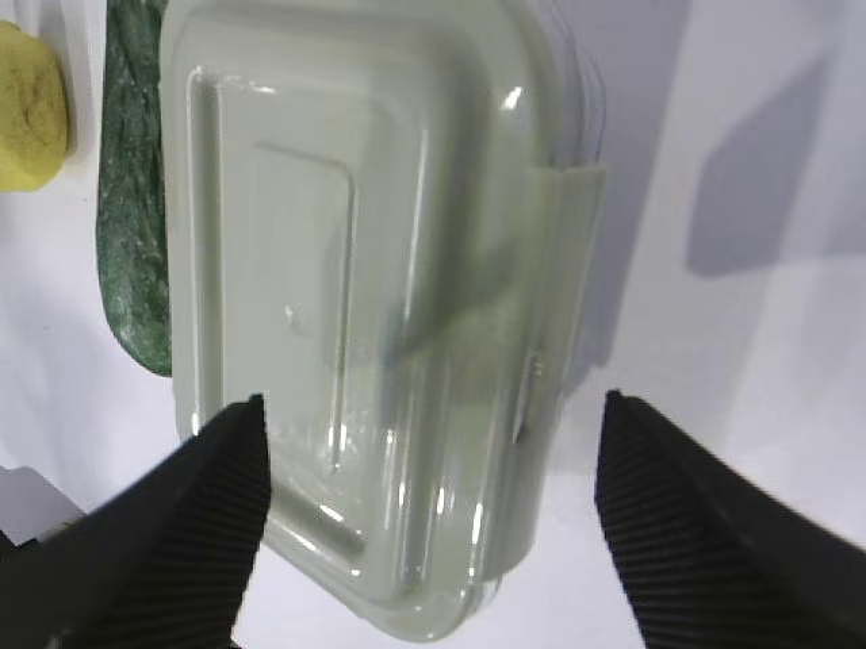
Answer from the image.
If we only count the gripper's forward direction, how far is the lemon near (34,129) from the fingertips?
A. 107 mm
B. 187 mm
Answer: B. 187 mm
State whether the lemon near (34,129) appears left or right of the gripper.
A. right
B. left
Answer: B. left
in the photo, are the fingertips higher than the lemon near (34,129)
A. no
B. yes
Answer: A. no
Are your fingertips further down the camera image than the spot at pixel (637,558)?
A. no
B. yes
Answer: A. no
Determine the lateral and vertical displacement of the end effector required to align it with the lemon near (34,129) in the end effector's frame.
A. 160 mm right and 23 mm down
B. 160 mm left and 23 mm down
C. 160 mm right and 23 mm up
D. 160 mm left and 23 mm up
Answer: D. 160 mm left and 23 mm up
